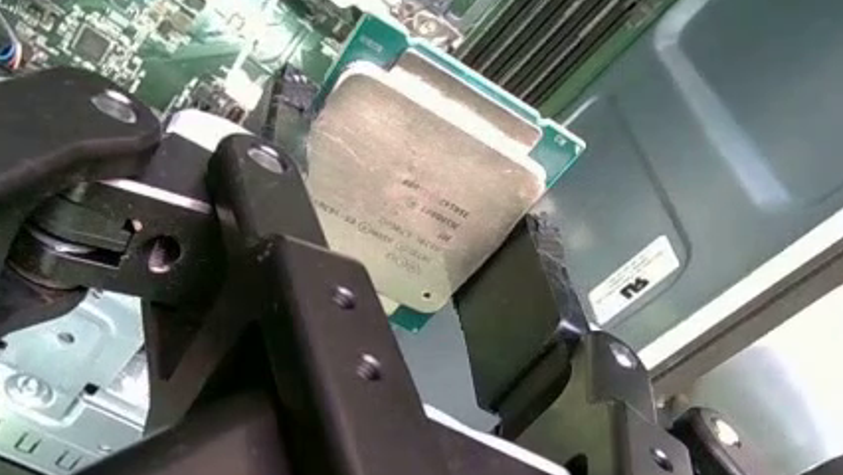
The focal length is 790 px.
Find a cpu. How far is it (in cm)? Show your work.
Pixel: (412, 198)
Endpoints: (316, 115), (507, 235)
Apparent size = sqrt((507 - 316)**2 + (235 - 115)**2) = 226 px
Real size ~ 4.4 cm
Depth = focal length * real size / apparent size = 790 * 4.4 / 226 = 15.4 cm
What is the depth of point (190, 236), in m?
0.116
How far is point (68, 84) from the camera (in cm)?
10.8
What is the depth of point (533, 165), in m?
0.149
